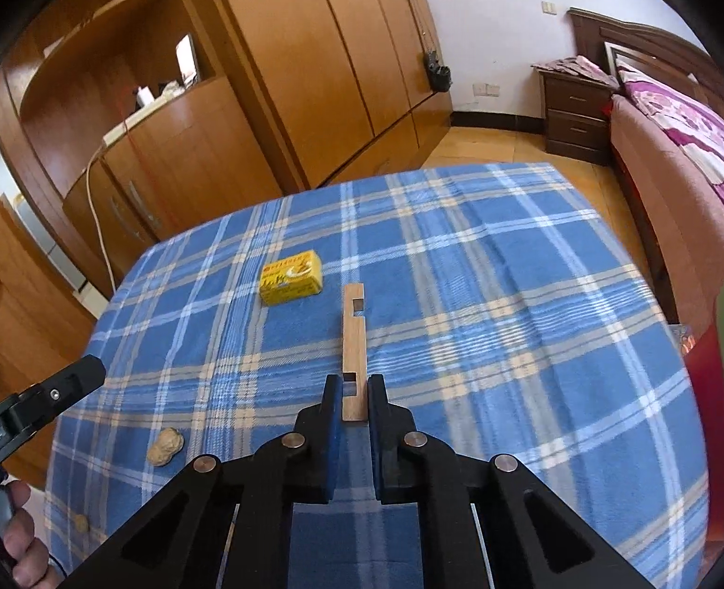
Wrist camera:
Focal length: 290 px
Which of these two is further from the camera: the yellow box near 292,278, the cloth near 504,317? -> The yellow box.
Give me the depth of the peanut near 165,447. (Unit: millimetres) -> Around 129 millimetres.
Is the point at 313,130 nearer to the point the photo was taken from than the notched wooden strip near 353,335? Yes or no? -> No.
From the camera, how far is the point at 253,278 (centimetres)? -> Around 22.3 centimetres.
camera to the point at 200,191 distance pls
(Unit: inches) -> Around 22.1 inches.
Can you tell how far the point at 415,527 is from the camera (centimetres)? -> Around 8.9 centimetres.
